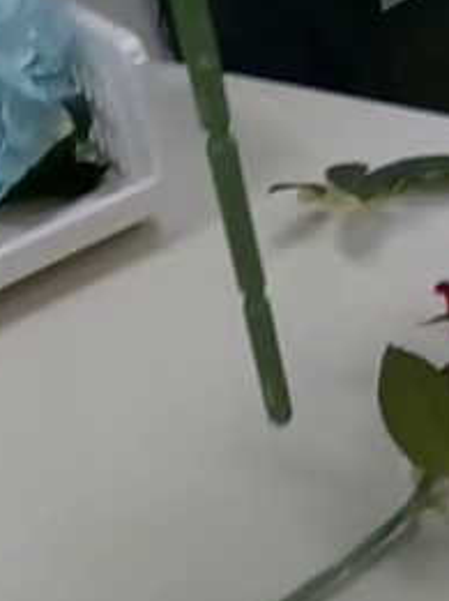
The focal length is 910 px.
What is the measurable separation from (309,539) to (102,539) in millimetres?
99

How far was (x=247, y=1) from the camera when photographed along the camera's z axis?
1.15m

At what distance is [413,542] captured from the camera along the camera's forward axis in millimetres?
360

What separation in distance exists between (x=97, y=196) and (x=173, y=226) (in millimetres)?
77

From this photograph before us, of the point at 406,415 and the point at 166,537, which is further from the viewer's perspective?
the point at 166,537

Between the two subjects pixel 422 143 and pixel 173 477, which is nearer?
pixel 173 477

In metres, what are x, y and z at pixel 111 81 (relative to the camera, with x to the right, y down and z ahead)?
(-0.077, -0.144, 0.644)

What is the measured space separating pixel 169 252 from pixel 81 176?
13.3 cm

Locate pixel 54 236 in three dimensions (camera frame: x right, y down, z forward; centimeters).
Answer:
(-11.1, -4.0, 60.0)

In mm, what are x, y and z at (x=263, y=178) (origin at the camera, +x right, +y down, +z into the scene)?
(27, -83, 671)

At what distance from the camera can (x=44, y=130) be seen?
684 millimetres

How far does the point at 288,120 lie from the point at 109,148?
0.14m

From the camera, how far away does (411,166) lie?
2.002 feet

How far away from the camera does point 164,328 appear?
0.54m

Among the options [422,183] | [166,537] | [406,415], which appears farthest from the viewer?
[422,183]

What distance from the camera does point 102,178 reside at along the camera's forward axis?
712 mm

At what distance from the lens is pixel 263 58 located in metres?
1.18

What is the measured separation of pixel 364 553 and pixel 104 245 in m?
0.35

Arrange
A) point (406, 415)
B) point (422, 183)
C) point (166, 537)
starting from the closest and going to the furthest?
1. point (406, 415)
2. point (166, 537)
3. point (422, 183)

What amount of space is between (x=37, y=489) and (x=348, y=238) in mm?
246

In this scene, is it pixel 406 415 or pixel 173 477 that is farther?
pixel 173 477

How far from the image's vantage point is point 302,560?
0.37 m

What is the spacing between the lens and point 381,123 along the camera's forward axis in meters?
0.69
